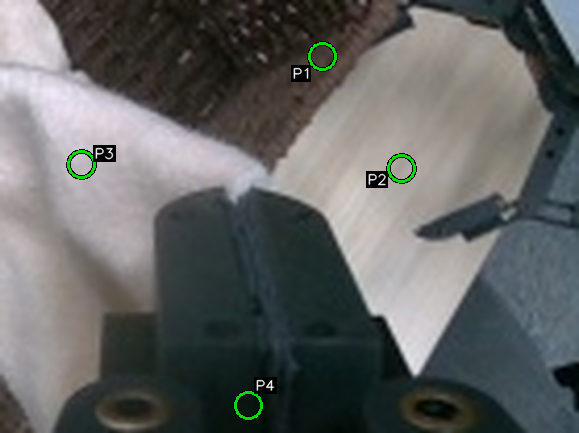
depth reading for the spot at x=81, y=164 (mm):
123
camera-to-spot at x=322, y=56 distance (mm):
345
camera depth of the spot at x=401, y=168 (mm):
487
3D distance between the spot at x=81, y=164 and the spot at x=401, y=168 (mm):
374
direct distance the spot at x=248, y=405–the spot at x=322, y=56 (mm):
274
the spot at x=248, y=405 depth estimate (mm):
82
